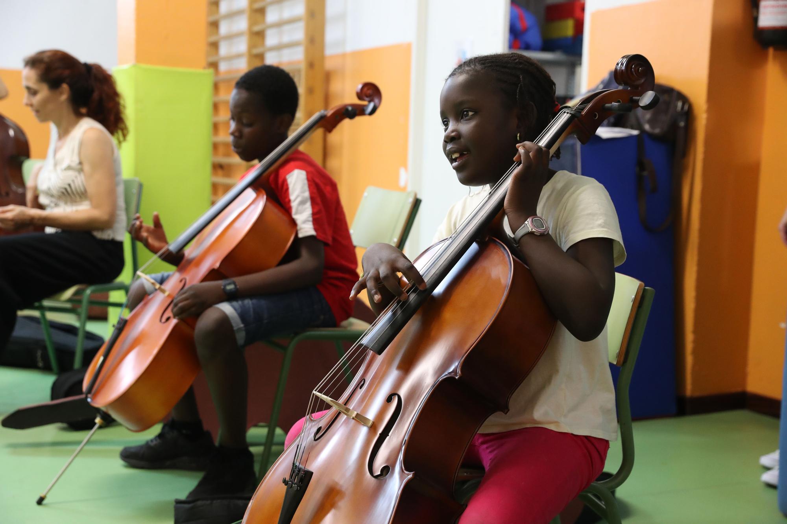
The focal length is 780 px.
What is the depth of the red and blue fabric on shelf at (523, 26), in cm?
369.3
